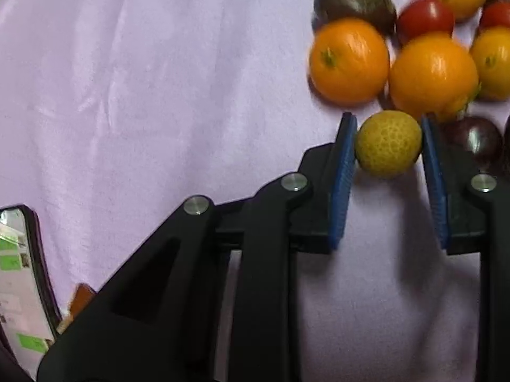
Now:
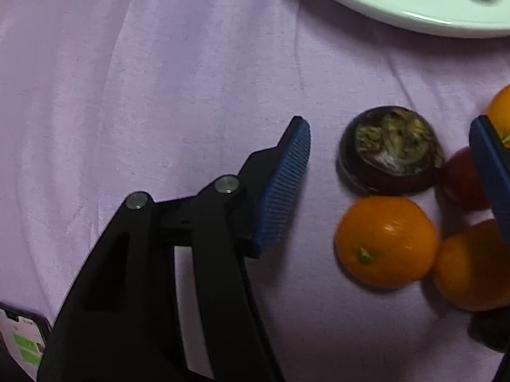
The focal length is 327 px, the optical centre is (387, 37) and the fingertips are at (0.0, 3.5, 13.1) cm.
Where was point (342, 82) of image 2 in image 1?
out of view
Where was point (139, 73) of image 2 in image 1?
out of view
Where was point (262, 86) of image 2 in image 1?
out of view
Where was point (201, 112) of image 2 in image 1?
[208, 0]
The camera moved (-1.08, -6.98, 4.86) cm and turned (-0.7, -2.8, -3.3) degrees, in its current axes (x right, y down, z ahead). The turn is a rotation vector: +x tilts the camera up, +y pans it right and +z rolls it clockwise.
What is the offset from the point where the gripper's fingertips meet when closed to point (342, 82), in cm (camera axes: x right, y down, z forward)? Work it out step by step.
Match in image 1: out of view, so can't triangulate
Depth ≈ 16.5 cm
Right of the camera = (x - centre x) * depth / focal length = (342 - 387) * 16.5 / 327 = -2.3 cm
Down from the camera = (y - centre y) * depth / focal length = (82 - 37) * 16.5 / 327 = 2.3 cm
Offset = (right, down, depth) - fingertips = (-2.3, 2.3, 16.5) - (0.0, 3.5, 13.1) = (-2.3, -1.2, 3.4) cm
Between the fingers? no
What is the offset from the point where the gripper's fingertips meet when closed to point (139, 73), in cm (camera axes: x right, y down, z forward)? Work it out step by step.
Match in image 1: out of view, so can't triangulate
Depth ≈ 14.7 cm
Right of the camera ≈ -14.2 cm
Down from the camera ≈ 2.1 cm
Offset = (right, down, depth) - fingertips = (-14.2, 2.1, 14.7) - (0.0, 3.5, 13.1) = (-14.2, -1.4, 1.6) cm
Between the fingers? no
